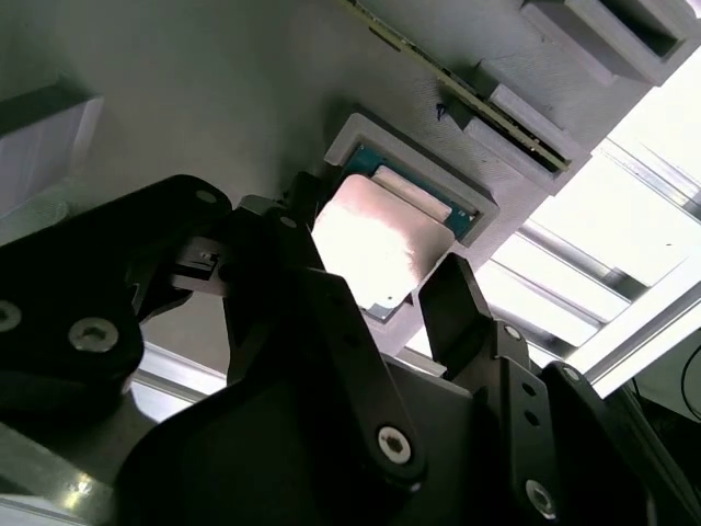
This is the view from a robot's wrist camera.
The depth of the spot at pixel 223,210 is 4.1 inches.
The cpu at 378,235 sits 5.6 inches from the camera.
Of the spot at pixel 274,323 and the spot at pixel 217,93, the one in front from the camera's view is the spot at pixel 274,323.
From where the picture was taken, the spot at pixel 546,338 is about 7.8 inches away.
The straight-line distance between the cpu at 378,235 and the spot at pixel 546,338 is 4.2 inches.
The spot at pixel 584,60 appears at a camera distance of 5.0 inches.
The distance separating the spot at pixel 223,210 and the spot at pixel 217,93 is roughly 2.0 inches.
